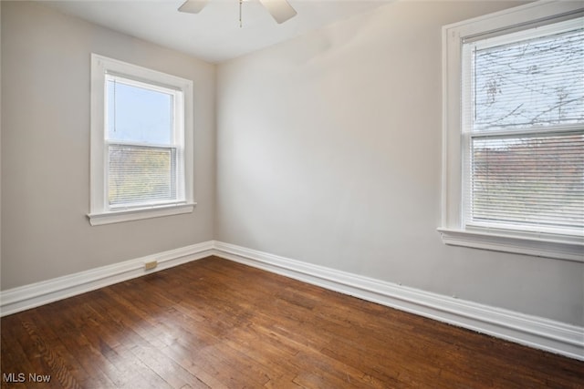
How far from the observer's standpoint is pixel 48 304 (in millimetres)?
2484

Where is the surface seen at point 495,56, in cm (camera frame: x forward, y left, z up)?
(204, -146, 99)

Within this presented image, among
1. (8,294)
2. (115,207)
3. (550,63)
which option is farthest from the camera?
(115,207)

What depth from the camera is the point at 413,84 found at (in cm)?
233

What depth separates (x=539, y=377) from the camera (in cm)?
164

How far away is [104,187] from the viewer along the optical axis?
2.86m

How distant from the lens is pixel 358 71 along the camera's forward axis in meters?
2.61

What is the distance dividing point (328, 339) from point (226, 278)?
149cm

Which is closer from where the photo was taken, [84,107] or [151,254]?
[84,107]

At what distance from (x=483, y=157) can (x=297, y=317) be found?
188 centimetres

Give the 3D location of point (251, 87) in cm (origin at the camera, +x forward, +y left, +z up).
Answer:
(346, 50, 130)

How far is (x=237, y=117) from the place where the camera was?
3.63 metres

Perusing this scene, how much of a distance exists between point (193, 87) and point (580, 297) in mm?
4108

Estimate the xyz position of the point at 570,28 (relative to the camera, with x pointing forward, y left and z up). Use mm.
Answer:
(1809, -1778, 1059)

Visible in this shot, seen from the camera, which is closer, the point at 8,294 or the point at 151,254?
the point at 8,294

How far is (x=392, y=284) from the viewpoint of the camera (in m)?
2.49

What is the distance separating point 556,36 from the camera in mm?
1851

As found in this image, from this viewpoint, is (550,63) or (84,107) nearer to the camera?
(550,63)

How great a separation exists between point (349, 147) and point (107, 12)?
8.23ft

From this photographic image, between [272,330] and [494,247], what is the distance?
172 cm

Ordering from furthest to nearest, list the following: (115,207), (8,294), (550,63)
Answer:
1. (115,207)
2. (8,294)
3. (550,63)

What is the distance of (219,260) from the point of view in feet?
12.3

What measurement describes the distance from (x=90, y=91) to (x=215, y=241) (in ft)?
7.32
